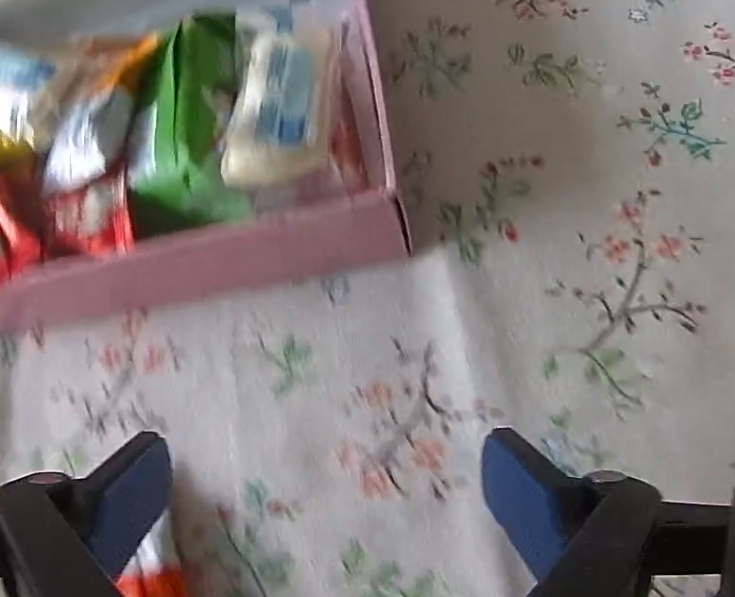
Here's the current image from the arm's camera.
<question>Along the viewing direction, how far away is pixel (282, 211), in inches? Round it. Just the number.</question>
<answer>9</answer>
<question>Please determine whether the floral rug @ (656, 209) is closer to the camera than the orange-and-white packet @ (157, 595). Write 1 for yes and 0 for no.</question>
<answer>0</answer>
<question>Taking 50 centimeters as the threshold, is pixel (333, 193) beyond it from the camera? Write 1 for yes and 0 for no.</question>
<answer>0</answer>
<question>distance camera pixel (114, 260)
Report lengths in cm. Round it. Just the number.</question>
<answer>23</answer>
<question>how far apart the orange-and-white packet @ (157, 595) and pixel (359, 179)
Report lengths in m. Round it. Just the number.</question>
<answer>0.15</answer>
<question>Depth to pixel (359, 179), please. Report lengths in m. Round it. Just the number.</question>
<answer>0.23</answer>
